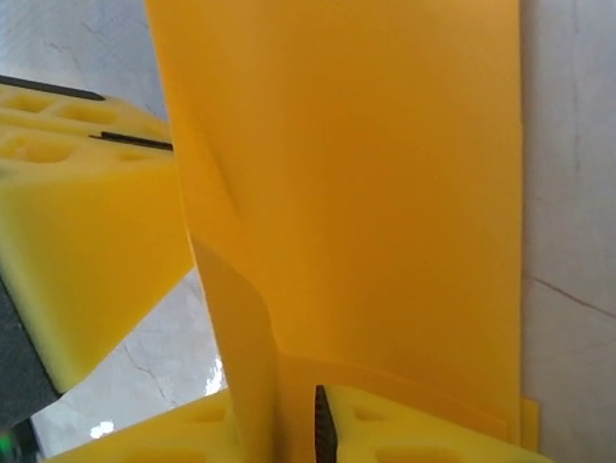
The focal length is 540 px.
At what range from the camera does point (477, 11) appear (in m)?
0.08

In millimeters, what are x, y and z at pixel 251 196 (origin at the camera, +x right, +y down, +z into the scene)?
(-11, -7, 104)

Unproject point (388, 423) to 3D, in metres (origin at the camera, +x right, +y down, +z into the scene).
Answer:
(0.011, 0.027, 0.076)

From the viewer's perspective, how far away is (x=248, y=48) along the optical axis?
4.13 inches

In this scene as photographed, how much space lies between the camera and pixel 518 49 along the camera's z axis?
75 mm

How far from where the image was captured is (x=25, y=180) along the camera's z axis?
0.07 meters

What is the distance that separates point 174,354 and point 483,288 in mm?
112

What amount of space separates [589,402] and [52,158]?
0.09 metres

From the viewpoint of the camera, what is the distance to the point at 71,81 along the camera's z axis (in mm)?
209

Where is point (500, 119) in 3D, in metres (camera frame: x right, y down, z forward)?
(0.027, -0.016, 0.078)

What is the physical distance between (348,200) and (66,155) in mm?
48

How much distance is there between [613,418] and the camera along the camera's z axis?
0.238ft

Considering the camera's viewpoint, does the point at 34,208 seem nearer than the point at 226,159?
Yes

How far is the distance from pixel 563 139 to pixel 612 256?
1.6 cm

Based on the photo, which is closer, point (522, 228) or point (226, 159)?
point (522, 228)

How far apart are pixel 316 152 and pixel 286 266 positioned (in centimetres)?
2.3

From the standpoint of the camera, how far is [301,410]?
10.1 centimetres

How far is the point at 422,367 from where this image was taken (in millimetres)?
93

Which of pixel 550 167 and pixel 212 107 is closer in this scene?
pixel 550 167

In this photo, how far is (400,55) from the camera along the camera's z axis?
0.282ft

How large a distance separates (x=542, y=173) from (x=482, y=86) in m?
0.01
